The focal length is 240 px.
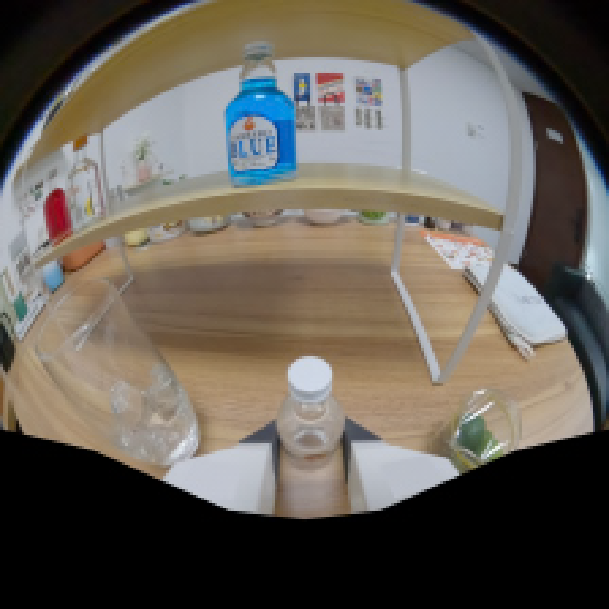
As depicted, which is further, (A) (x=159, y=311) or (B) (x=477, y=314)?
(A) (x=159, y=311)

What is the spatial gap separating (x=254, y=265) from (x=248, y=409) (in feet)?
0.830

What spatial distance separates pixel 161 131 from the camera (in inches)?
43.72

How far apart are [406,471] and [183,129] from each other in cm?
229.2

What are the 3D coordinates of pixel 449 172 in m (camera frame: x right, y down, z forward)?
(1.245, -1.147, 1.499)

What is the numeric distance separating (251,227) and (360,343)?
0.422 m

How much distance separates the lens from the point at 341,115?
4.381ft

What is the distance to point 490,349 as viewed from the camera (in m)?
0.211

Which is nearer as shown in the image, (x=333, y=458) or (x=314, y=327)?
(x=333, y=458)

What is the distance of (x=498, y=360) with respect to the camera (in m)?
0.197

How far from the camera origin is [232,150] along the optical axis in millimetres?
102

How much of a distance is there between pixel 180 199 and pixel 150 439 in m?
0.134

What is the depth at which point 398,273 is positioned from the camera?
339 mm

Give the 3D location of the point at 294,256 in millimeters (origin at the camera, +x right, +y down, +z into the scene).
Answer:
(-16, -84, 397)

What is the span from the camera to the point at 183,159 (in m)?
1.519

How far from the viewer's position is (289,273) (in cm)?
35.2

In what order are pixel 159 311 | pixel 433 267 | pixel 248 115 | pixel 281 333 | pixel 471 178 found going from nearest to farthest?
pixel 248 115
pixel 281 333
pixel 159 311
pixel 433 267
pixel 471 178
